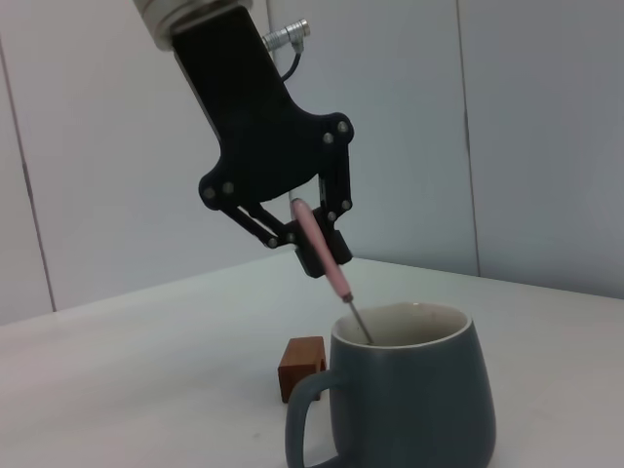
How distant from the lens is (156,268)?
3.003ft

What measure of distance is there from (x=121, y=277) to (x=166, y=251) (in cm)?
7.8

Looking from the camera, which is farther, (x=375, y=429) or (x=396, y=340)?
(x=396, y=340)

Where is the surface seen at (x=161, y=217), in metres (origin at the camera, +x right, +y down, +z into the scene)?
(-0.241, -0.027, 0.910)

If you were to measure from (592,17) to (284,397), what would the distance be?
47.5 cm

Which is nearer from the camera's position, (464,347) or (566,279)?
(464,347)

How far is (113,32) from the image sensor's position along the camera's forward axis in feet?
2.753

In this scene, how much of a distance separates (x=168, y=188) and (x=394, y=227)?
0.351m

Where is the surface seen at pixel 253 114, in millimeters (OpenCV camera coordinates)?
(-35, -64, 313)

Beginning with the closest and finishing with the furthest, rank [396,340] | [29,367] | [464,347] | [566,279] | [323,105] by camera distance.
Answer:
[464,347] → [396,340] → [29,367] → [566,279] → [323,105]

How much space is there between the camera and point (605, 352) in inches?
19.16

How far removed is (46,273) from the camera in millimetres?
823

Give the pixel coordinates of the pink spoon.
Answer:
(324, 255)

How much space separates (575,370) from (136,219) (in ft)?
2.131

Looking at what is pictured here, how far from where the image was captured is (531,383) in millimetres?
446

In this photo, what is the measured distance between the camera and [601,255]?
0.641 metres

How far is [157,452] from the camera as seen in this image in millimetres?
408

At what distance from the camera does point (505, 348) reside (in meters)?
0.518
